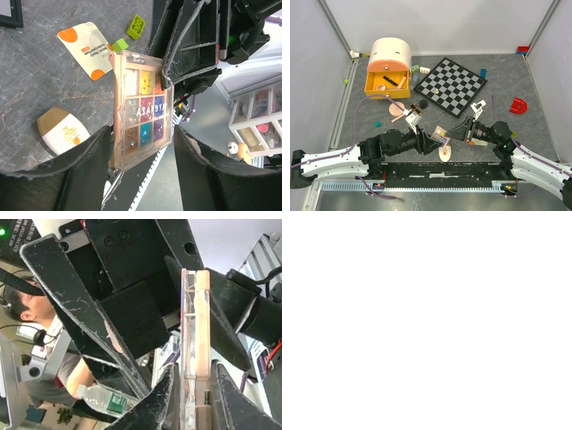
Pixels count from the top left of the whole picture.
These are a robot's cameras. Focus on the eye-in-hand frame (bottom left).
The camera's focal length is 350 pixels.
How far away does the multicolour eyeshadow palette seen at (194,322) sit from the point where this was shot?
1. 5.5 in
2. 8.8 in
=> 1
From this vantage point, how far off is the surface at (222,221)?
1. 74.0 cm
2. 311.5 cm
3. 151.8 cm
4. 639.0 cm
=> 1
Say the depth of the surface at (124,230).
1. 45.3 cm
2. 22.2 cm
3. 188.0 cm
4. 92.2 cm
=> 2
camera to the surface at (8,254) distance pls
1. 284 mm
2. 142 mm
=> 1
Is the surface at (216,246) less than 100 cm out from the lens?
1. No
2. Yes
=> 2
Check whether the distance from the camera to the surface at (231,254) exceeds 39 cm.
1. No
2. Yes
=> 2
